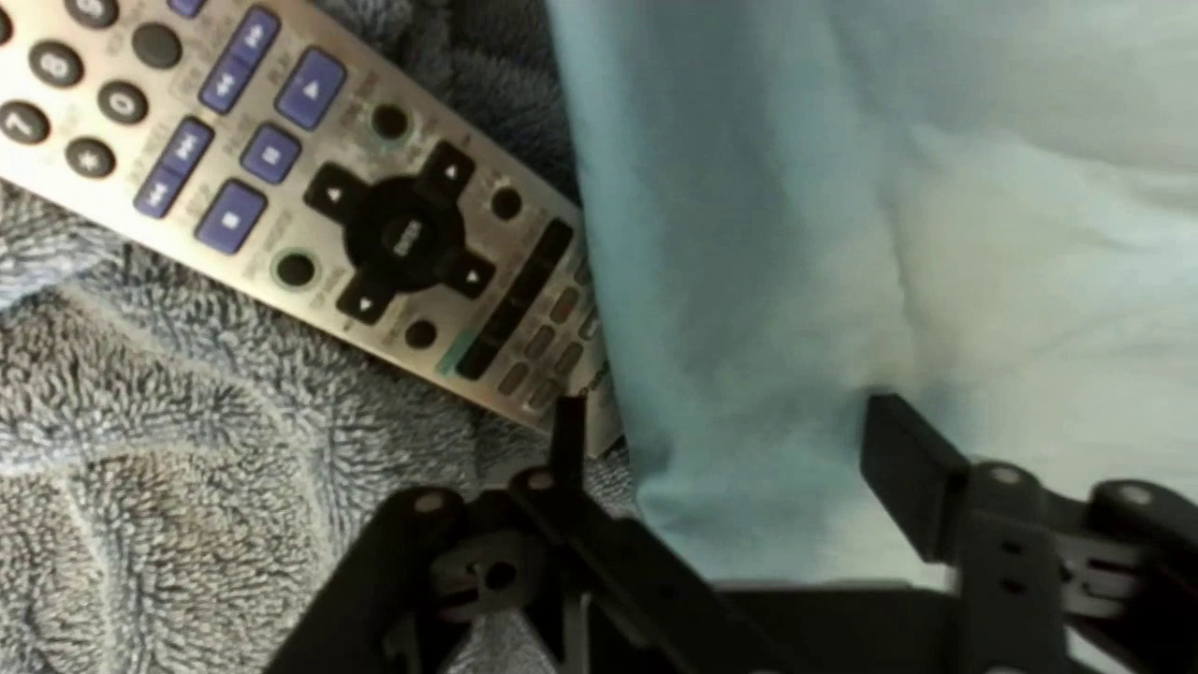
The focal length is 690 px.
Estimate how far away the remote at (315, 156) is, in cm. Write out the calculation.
Physical size ≈ 4.9 cm
Edges: (250, 295), (368, 47)
Apparent size = √((368 - 250)² + (295 - 47)²) = 275 px
Depth = focal length · physical size / apparent size = 690 · 4.9 / 275 = 12.3 cm
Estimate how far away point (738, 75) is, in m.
0.146
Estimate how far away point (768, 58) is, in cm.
14.8
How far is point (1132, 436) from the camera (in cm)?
19.1
